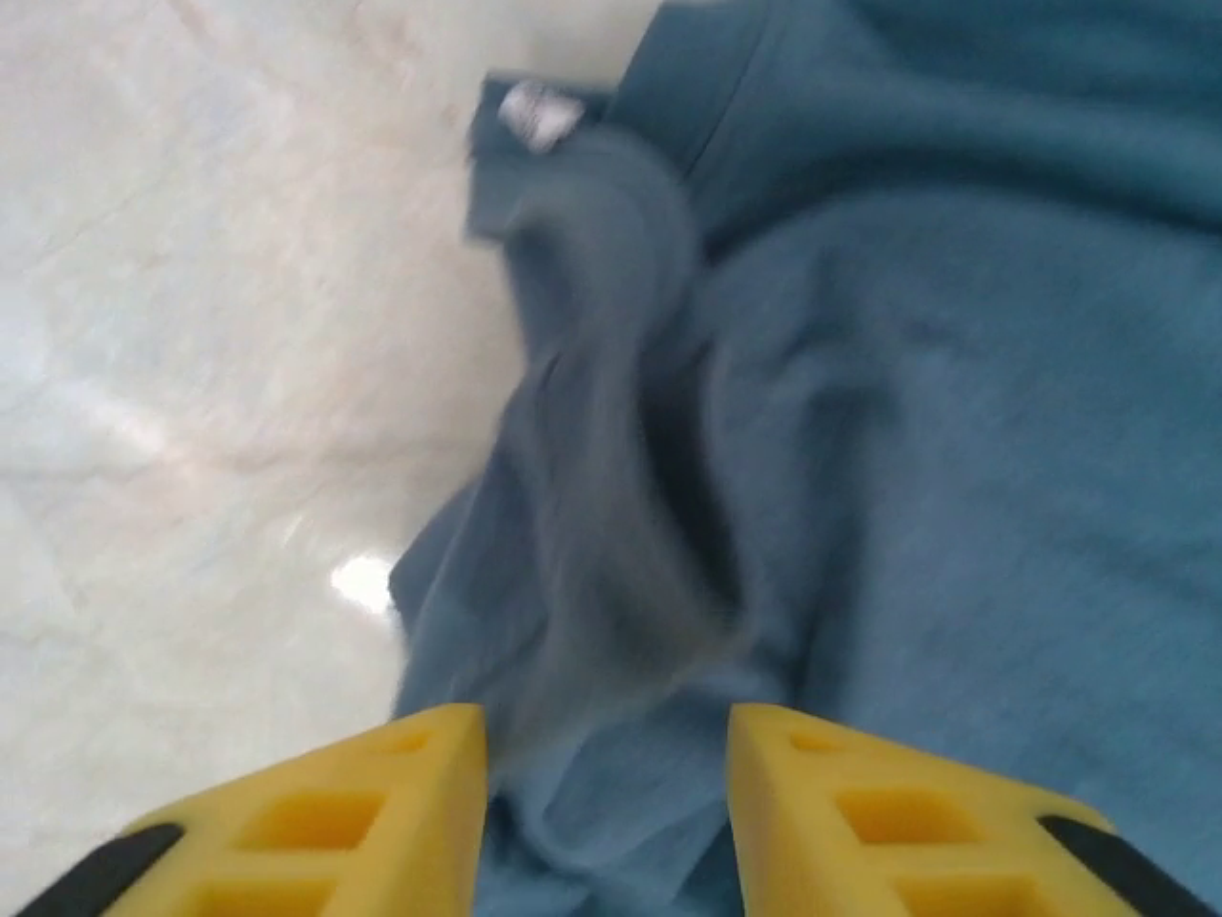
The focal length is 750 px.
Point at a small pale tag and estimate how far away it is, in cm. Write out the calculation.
Position in the image: (541, 121)
Edges: (516, 135), (558, 93)
Apparent size = √((558 - 516)² + (135 - 93)²) = 59 px
Real size ≈ 1.2 cm
Distance from the camera = focal length × real size / apparent size = 750 × 1.2 / 59 = 15.3 cm
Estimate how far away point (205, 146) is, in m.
0.166
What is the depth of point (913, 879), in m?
0.057
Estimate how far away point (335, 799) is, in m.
0.070
